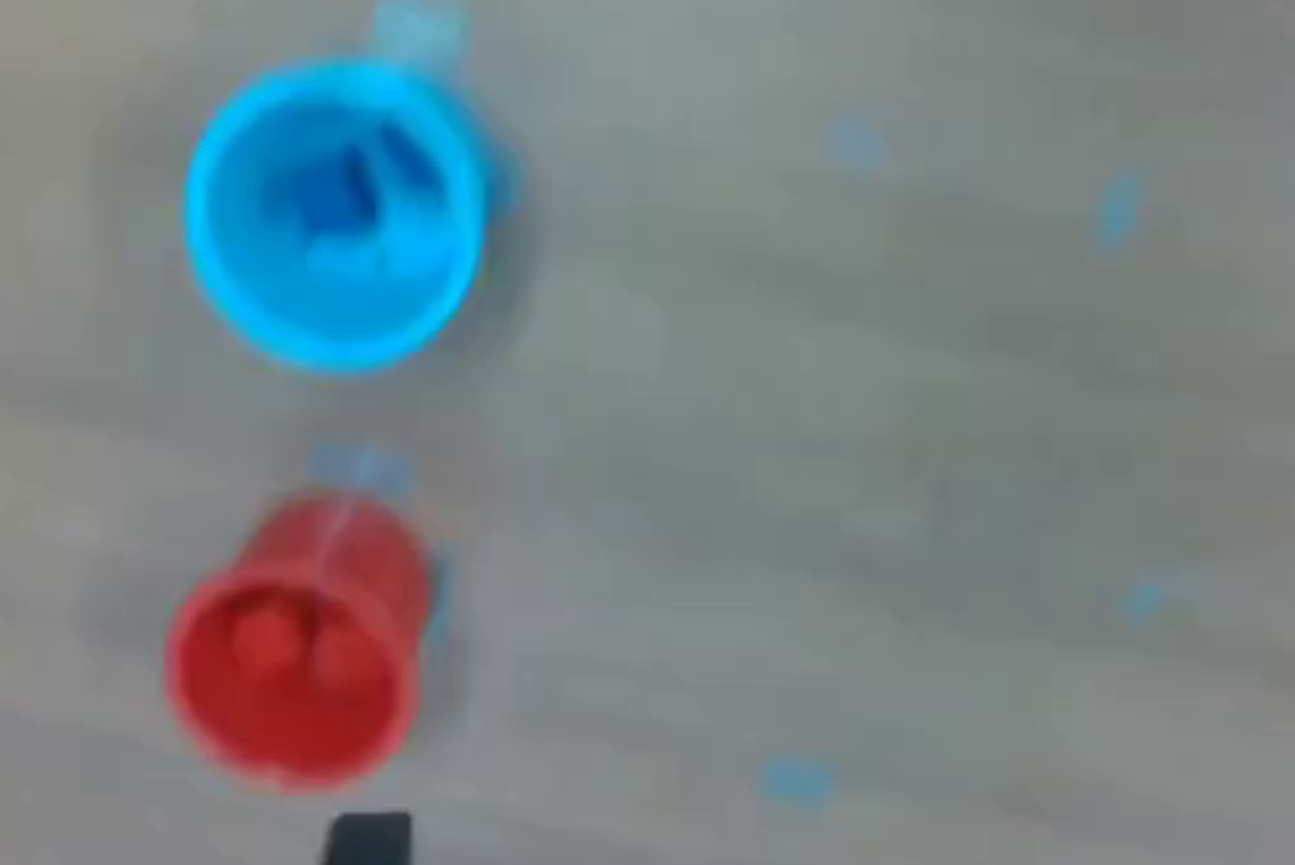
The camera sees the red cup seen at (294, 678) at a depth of 66 cm.
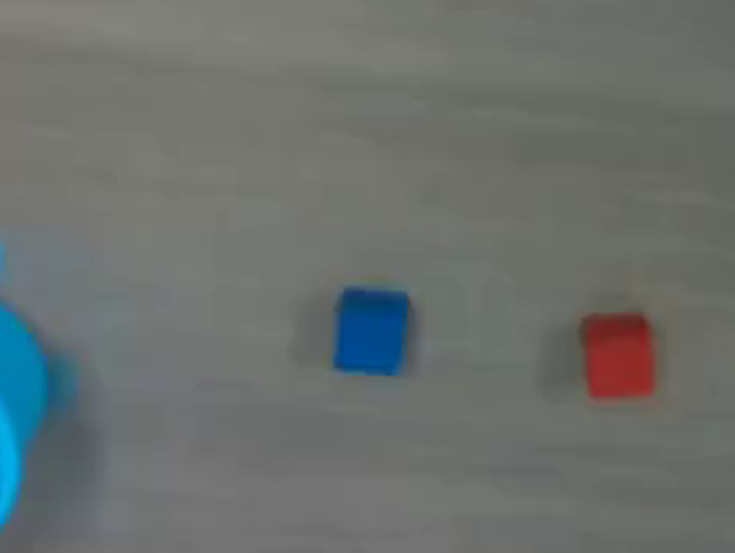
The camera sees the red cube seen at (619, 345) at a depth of 61 cm.
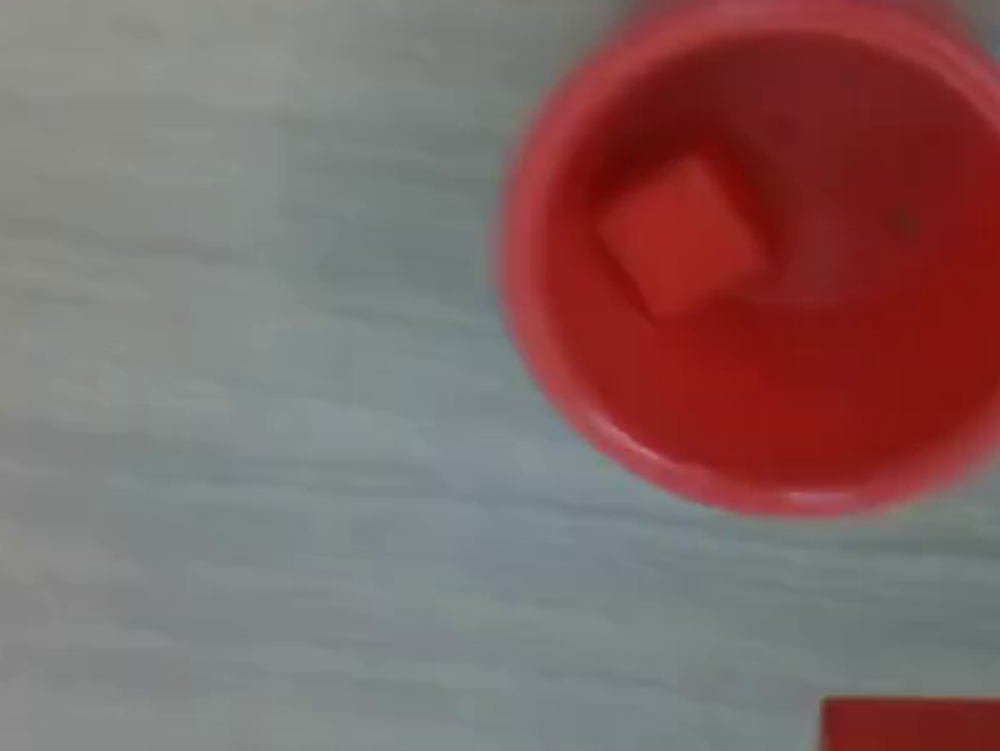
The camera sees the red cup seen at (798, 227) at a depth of 32 cm.
